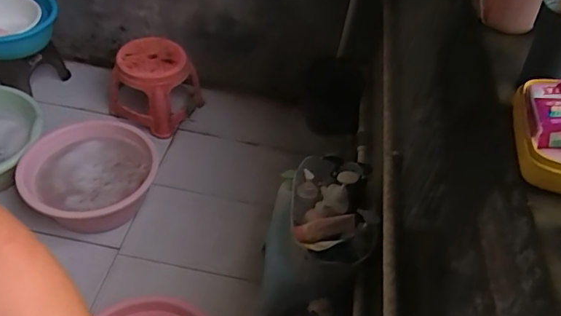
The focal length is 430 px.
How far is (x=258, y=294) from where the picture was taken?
1247 millimetres

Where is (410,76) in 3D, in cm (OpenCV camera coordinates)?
(36.5, -22.9, 121.6)

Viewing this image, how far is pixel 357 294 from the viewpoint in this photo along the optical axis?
105.9 cm

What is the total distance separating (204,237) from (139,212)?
0.225 metres

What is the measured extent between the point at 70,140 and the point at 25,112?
0.614 feet

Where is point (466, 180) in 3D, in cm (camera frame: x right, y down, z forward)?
(25.5, 3.1, 59.4)

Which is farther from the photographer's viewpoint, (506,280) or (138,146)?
(138,146)

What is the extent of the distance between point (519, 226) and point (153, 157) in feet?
3.755

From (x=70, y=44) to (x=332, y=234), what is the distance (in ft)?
4.481

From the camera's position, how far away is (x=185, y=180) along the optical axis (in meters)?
1.539

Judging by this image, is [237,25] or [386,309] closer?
[386,309]

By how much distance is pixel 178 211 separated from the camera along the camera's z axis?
58.04 inches

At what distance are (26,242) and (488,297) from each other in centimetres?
44.7

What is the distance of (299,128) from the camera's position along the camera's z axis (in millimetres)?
1769

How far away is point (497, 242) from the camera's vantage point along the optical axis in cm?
46.6

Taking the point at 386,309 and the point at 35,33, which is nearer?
the point at 386,309

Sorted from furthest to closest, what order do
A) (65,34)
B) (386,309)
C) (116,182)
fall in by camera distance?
(65,34)
(116,182)
(386,309)

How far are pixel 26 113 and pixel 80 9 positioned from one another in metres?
0.429

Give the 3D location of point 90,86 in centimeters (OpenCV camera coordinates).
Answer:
(-75.4, -28.5, 173.7)

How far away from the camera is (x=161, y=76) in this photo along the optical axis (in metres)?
1.494

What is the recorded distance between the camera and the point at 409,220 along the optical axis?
2.645 feet

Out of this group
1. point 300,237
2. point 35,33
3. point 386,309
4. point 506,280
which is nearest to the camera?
point 506,280

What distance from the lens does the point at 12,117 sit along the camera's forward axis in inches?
55.84
